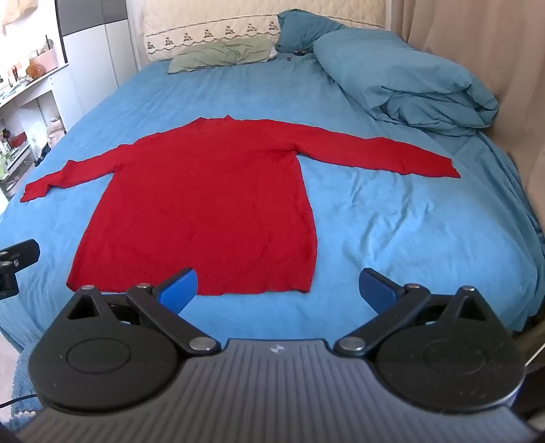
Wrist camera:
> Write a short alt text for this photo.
Red long-sleeved garment spread on a bed
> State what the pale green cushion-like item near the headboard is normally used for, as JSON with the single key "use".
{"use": "resting the head on while sleeping"}
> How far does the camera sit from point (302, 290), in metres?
Around 0.311m.
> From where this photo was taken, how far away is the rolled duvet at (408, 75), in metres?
Around 0.539m.
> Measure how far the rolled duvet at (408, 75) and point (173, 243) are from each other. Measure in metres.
Around 0.686m.
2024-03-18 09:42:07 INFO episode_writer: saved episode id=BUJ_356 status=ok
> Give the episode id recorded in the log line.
BUJ_356
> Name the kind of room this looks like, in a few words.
A bedroom
